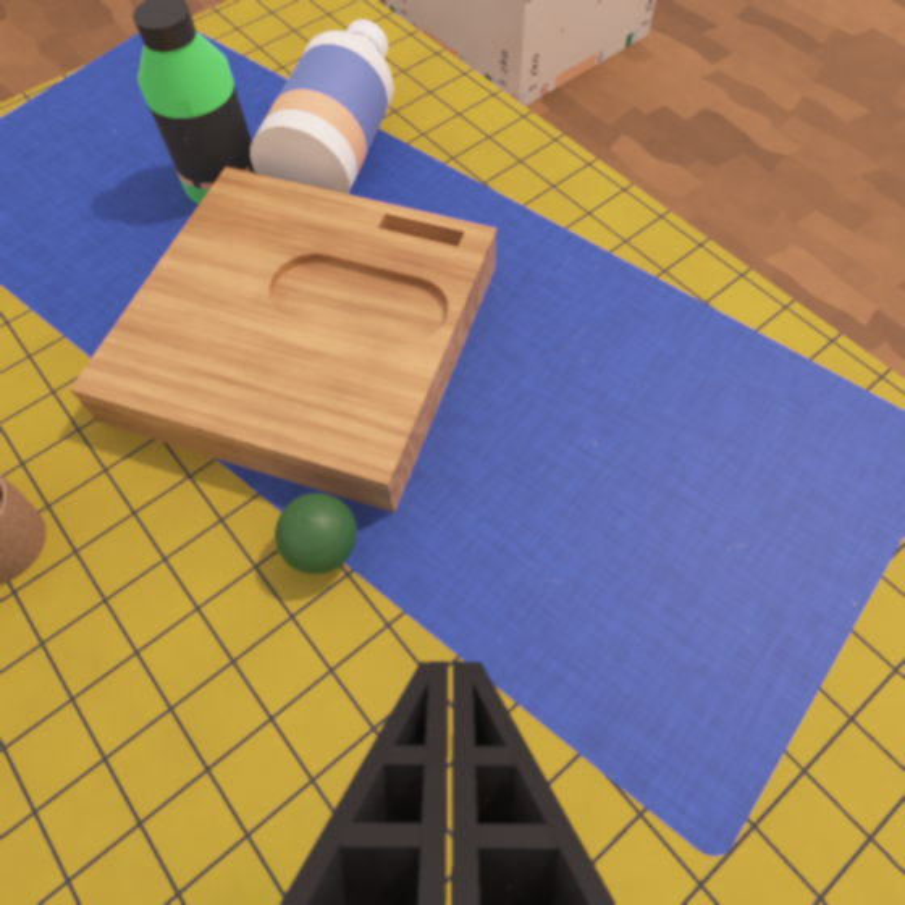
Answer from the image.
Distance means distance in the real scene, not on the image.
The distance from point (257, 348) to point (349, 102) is 6.9 inches.
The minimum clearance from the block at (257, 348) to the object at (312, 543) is 0.4 inches.
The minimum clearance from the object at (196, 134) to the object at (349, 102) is 0.4 inches.
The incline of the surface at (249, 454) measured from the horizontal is 90 degrees.
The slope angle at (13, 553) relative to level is 85 degrees.
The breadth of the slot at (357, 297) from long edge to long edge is 1.9 inches.
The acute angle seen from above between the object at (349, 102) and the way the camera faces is 17 degrees.
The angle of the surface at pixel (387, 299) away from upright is 90 degrees.
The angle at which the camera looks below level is 61 degrees.
